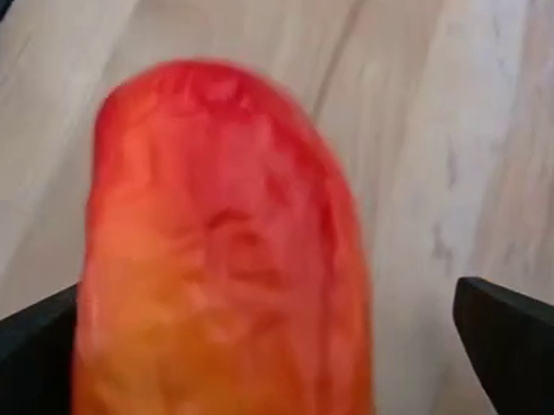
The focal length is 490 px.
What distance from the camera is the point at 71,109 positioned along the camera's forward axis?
5.70 inches

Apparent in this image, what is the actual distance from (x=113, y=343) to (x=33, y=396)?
15mm

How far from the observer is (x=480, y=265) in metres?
0.128

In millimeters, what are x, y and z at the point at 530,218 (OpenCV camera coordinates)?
(65, 3, 132)

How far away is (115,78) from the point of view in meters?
0.148

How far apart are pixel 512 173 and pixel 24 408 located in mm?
127

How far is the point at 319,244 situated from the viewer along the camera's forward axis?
0.082 meters

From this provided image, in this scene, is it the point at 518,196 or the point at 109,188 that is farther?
the point at 518,196

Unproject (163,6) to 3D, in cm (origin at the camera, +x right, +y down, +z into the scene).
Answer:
(-3.7, -6.6, 15.6)

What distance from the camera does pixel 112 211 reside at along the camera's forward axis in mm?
81

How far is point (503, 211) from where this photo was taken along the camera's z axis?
13.2cm

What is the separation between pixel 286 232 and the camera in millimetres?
80

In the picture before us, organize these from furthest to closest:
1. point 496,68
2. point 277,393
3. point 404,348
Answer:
point 496,68
point 404,348
point 277,393

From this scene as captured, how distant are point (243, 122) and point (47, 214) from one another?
78 mm

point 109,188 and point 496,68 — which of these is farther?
point 496,68

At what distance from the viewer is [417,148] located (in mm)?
139

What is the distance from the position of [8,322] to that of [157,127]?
0.042m

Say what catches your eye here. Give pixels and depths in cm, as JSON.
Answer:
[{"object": "fruit", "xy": [229, 287], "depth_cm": 7.6}]
